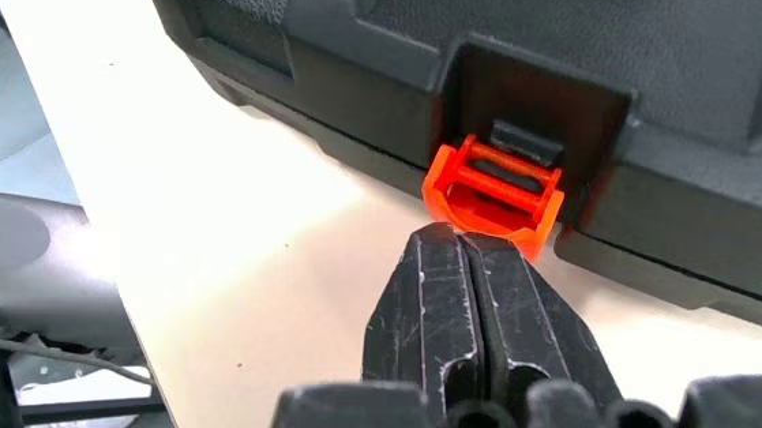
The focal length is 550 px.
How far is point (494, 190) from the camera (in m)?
0.113
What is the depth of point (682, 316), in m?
0.135
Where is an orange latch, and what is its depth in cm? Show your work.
Position in the image: (496, 188)
Edge pixels: (431, 165), (555, 219)
Span in the image = √((555 − 431)² + (219 − 165)²) = 135 px
Real span ≈ 2.7 cm
Depth = focal length × real span ÷ span in the image = 550 × 2.7 ÷ 135 = 11.0 cm
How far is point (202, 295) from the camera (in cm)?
15.1
